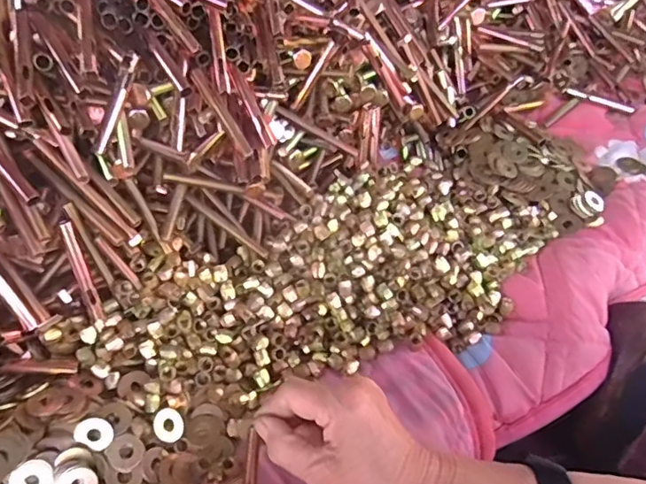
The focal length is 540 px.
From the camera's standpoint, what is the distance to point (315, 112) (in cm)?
55.6

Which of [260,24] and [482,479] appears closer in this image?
[482,479]

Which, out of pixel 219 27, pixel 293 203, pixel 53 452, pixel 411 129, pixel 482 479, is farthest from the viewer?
pixel 411 129

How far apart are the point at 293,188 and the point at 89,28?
0.707 ft

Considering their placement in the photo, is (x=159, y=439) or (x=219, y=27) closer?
(x=159, y=439)

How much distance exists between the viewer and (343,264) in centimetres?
48.2

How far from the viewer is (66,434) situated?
37.5 centimetres

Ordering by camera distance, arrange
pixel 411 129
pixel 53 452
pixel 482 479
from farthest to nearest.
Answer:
pixel 411 129, pixel 53 452, pixel 482 479

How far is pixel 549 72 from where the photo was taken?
731 millimetres

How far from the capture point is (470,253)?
1.672 feet

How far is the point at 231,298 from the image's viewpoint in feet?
1.51

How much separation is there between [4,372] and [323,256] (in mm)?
269

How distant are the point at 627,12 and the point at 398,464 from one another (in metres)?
0.75

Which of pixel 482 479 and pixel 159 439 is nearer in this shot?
pixel 482 479

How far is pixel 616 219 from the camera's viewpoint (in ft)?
1.84

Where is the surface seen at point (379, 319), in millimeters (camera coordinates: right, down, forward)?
(49, 68, 470)

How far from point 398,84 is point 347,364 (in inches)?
11.93

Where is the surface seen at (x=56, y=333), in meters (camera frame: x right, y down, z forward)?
(-0.211, 0.072, 0.424)

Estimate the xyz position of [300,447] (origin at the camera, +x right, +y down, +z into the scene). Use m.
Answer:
(-0.014, 0.128, 0.332)

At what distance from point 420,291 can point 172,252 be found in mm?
221

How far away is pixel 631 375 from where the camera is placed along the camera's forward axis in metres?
0.47

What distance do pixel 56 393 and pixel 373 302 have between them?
25.9cm

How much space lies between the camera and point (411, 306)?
479 mm
